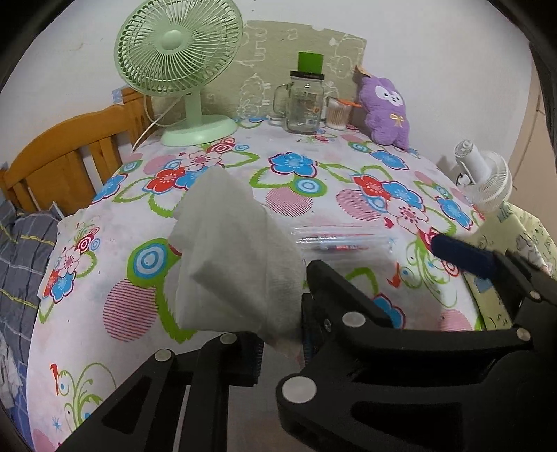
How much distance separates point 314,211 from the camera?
232 mm

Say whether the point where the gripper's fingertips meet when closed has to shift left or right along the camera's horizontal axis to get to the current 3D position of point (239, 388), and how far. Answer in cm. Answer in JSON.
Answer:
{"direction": "left", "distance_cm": 2.6}

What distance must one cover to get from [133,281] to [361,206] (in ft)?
0.845

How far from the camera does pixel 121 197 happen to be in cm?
23.4

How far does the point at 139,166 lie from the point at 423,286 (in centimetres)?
43.7

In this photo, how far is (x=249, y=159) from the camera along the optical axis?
0.310 meters

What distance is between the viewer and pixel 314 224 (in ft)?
0.710

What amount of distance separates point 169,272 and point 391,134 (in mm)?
523

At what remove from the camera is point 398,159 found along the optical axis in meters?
0.382

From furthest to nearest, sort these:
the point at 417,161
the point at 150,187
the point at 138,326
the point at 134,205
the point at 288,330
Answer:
1. the point at 417,161
2. the point at 150,187
3. the point at 134,205
4. the point at 138,326
5. the point at 288,330

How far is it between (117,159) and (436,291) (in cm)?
75.6

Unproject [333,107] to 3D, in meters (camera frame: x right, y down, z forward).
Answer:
(0.127, -0.329, 0.434)

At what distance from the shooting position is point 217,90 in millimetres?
421

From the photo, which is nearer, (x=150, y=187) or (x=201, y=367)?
(x=201, y=367)

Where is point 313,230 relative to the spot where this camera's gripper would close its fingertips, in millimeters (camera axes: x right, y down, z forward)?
(32, -47, 76)

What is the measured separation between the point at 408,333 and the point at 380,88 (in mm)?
582

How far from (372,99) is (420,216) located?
35.3 centimetres

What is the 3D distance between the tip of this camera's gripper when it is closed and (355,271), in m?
0.083

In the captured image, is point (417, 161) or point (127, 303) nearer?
point (127, 303)

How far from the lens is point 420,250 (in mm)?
204

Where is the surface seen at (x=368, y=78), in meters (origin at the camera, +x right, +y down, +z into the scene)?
(0.229, -0.431, 0.401)

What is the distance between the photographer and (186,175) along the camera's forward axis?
27.3 centimetres

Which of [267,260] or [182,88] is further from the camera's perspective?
[182,88]

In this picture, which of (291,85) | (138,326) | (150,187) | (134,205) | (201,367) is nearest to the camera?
(201,367)

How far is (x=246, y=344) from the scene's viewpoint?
0.255 ft

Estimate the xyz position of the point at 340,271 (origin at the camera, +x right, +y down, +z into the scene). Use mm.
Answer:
(51, 24, 179)

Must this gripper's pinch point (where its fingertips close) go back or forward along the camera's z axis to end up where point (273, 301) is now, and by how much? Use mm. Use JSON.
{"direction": "back", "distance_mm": 56}
